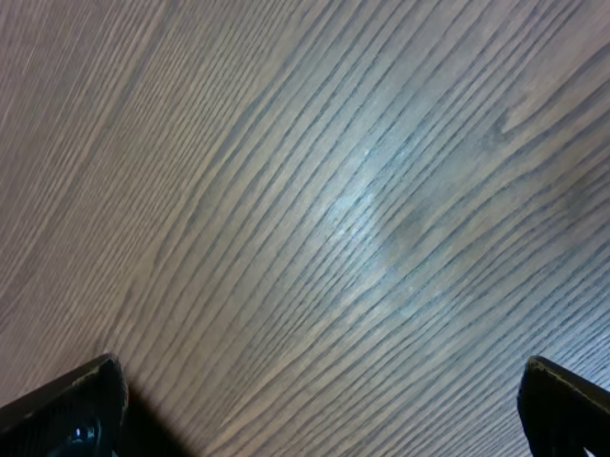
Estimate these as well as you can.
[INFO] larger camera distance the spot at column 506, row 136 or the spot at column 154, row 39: the spot at column 154, row 39
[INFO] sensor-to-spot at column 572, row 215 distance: 19.8 centimeters
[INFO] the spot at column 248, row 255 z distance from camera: 26.9 centimeters
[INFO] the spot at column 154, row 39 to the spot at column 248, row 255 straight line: 15.4 centimeters
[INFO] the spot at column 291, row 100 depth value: 24.2 centimeters
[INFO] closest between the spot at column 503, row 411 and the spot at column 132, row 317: the spot at column 503, row 411
